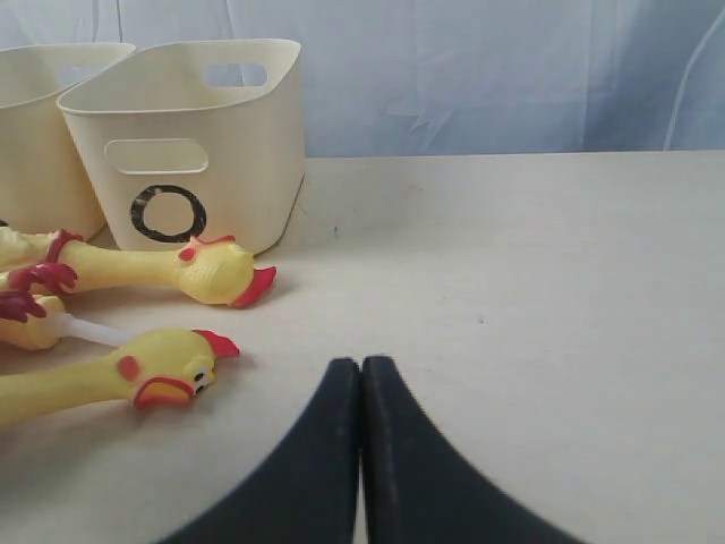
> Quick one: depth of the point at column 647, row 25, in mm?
698mm.
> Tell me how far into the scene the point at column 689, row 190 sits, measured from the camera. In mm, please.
571mm.
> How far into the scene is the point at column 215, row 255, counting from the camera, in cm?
44.2cm.
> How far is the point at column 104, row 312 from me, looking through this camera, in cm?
45.3cm.
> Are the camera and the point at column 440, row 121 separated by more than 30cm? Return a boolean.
True
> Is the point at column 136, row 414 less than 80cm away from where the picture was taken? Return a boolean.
True
